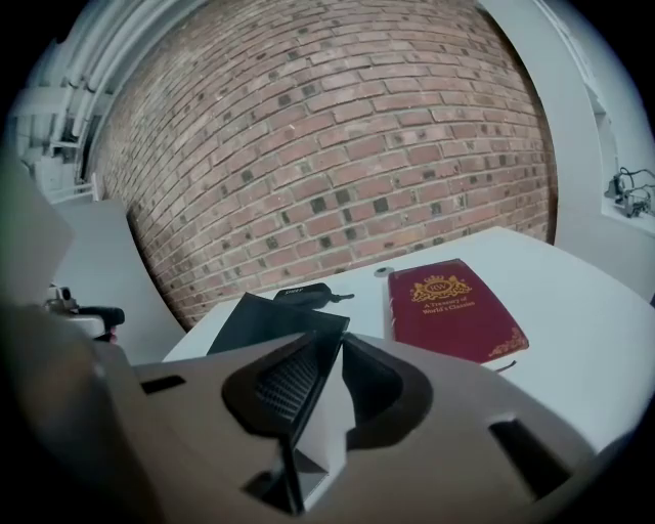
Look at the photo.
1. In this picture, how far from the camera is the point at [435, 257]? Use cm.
39.6 cm
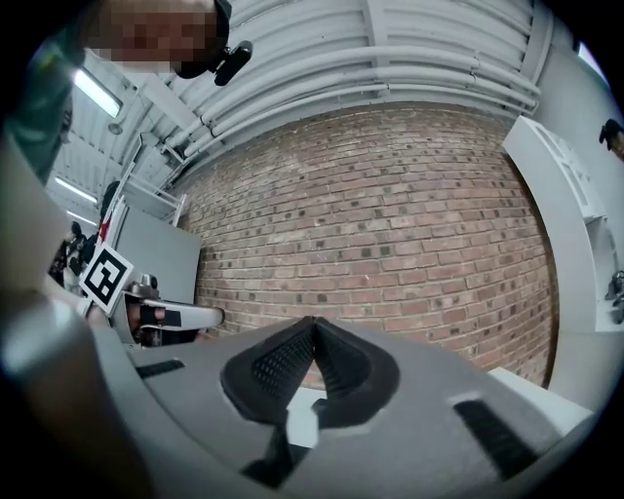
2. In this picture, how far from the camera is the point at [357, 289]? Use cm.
56.3 cm
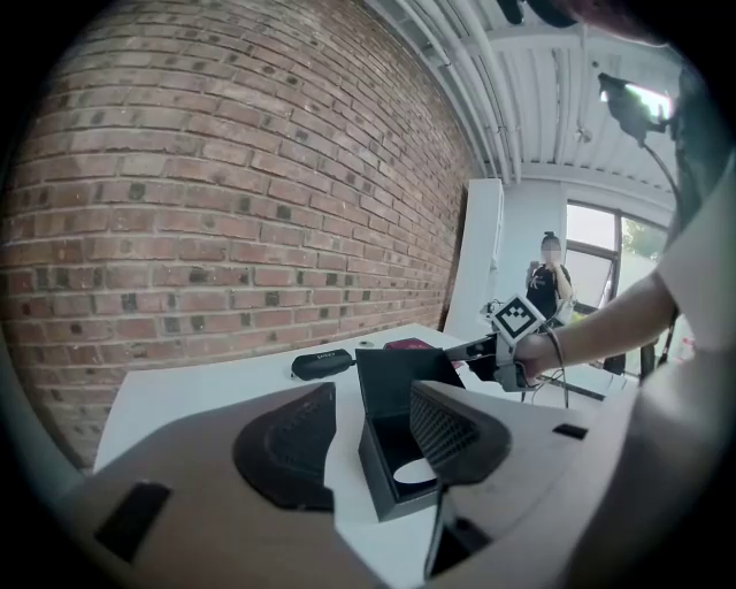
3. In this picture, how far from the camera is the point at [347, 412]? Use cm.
31.3 cm
